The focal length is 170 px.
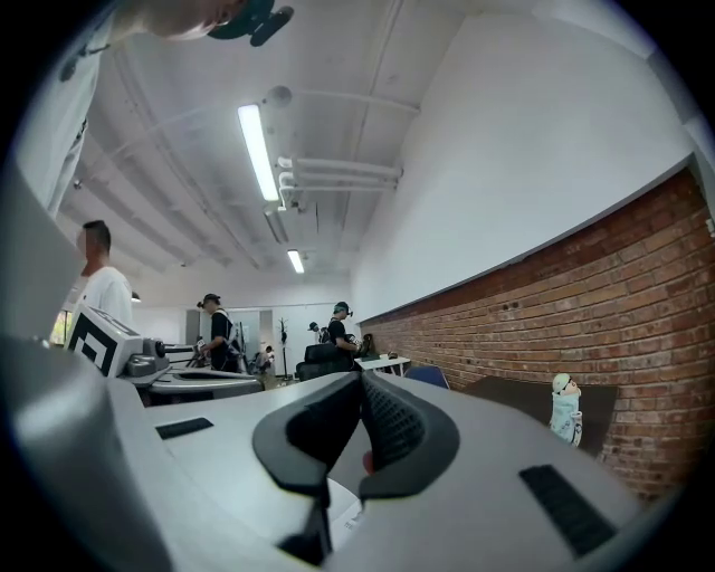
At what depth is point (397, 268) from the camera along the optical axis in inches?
90.06

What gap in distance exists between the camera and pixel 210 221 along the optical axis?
3.01m

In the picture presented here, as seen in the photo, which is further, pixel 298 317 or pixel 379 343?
pixel 298 317

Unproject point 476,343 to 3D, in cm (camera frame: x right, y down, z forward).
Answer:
(94.7, 45.1, 116.9)

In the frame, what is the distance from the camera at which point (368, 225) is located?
11.716 feet

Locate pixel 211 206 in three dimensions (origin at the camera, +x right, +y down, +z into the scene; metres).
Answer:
(-2.948, -1.634, 2.522)

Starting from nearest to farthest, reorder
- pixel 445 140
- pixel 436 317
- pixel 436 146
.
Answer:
pixel 445 140 → pixel 436 146 → pixel 436 317

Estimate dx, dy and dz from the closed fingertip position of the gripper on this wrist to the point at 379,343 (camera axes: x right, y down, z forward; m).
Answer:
(0.449, 1.191, 3.532)

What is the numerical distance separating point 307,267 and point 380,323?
345.1cm

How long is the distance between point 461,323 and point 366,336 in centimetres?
317.7

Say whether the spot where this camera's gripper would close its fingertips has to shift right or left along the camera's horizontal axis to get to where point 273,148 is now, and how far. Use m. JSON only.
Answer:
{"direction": "left", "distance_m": 0.986}

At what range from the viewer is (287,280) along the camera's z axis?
5.69m

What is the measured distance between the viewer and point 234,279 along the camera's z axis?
17.051 ft

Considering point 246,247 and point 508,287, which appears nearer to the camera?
point 508,287

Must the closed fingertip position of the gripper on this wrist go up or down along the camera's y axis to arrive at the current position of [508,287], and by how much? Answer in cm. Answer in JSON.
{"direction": "up", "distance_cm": 5.4}

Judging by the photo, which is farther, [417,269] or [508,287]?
[417,269]

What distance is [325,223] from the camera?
11.546 feet

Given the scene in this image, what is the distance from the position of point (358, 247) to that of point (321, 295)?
2260mm

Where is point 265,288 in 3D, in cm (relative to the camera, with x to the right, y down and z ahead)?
(-327.6, 3.3, 542.0)

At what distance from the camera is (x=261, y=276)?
18.041ft

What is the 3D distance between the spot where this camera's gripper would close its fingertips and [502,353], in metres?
1.36

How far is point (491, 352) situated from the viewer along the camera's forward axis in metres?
1.02

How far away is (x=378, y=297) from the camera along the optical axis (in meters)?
3.14

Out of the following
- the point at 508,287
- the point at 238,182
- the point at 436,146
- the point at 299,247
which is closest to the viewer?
the point at 508,287

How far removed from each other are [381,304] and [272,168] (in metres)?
2.61

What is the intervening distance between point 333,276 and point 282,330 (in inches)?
101.36

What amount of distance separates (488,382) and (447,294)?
0.86 meters
